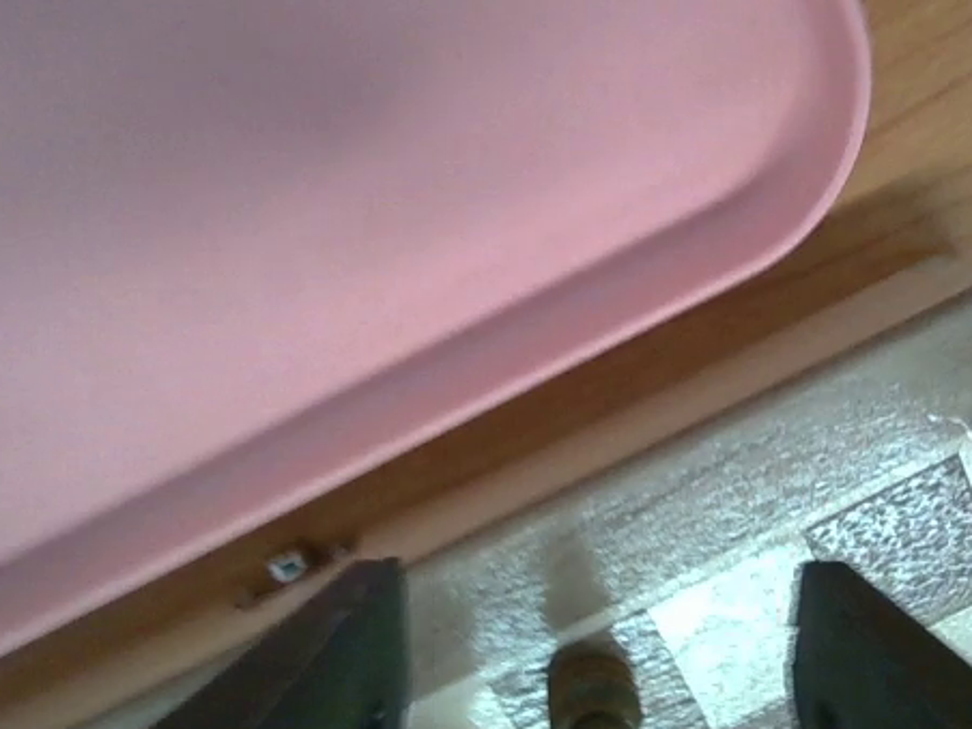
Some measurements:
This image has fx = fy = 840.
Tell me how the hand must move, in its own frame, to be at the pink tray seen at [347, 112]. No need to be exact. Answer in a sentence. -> The TCP reaches the pink tray seen at [347, 112] after a tool-frame translation of 4 centimetres left, 4 centimetres up and 7 centimetres forward.
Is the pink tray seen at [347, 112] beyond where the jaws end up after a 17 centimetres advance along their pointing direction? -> no
